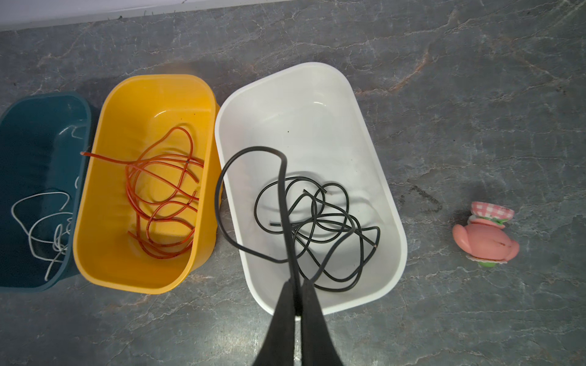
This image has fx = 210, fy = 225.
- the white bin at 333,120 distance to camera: 28.1 cm.
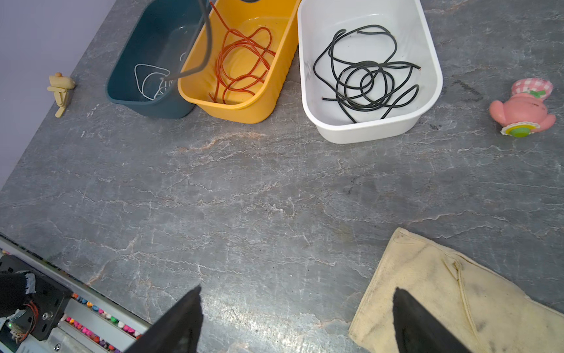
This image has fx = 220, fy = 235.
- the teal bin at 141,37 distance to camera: 47.0 cm.
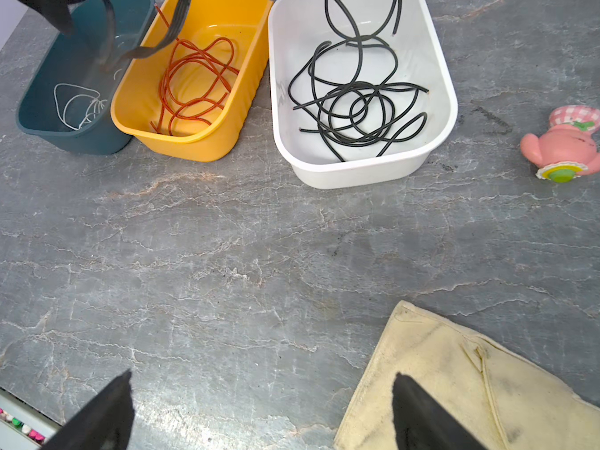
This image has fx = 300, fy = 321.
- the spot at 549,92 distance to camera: 34.4 cm.
